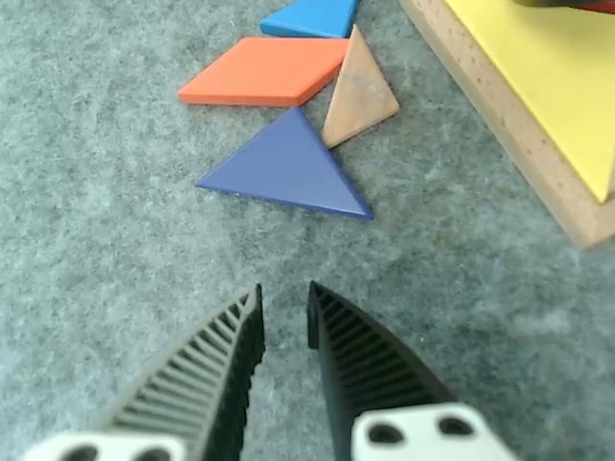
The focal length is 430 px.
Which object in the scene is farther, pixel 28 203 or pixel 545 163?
pixel 28 203

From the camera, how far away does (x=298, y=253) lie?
6.21 inches

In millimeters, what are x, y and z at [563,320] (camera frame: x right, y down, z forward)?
(82, 28, 139)

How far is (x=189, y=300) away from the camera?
6.31 inches

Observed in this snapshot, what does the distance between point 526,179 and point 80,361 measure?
17.4cm

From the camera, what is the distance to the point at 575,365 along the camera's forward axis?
136mm

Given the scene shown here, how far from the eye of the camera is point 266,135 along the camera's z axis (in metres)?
0.157

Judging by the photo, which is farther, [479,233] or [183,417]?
[479,233]

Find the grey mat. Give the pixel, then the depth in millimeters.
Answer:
(97,241), 172 millimeters

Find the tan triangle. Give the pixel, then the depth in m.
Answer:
(360, 91), 0.158 m

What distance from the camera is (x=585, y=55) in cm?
15.0

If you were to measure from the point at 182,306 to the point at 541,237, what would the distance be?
12.8cm

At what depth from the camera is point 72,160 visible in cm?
18.3

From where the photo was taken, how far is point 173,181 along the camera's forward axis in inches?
6.81

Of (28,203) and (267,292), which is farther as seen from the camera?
(28,203)

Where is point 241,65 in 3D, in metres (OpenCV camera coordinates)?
(-0.025, -0.066, 0.171)

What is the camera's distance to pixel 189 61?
0.608 ft

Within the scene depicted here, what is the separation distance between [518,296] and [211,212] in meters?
0.112

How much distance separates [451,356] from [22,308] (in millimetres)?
161

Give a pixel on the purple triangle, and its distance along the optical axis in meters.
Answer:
(283,168), 0.155 meters
